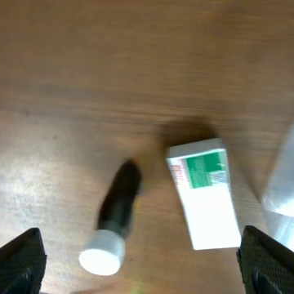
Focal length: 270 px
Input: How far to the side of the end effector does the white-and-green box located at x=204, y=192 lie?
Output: right 2.3in
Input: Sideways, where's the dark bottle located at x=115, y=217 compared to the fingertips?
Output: left 1.0in
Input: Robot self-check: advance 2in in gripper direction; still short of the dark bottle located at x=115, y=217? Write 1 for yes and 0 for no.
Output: 1
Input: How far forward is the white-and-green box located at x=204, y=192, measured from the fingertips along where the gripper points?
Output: roughly 5.5in
